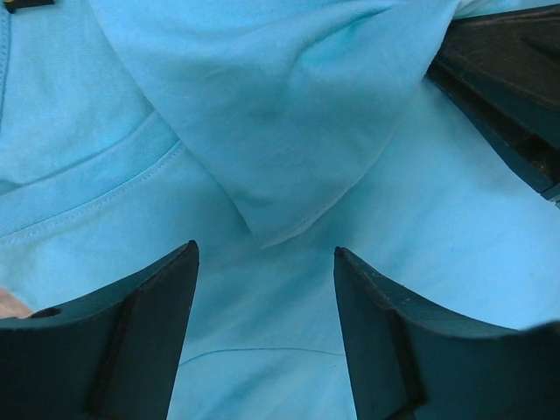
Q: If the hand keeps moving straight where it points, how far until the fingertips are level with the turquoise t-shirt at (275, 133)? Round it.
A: about 0.05 metres
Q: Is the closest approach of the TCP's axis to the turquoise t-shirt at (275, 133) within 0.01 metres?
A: no
